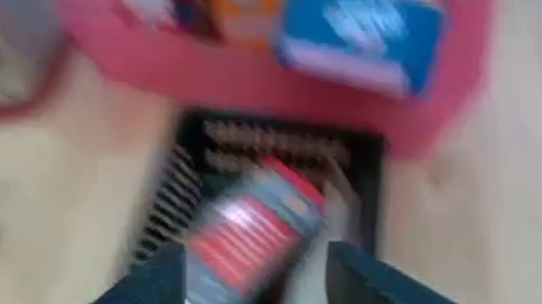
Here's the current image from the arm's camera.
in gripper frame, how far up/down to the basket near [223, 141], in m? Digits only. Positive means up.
-0.03
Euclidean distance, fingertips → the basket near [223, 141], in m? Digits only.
0.19
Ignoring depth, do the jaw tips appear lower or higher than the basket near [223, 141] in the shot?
lower
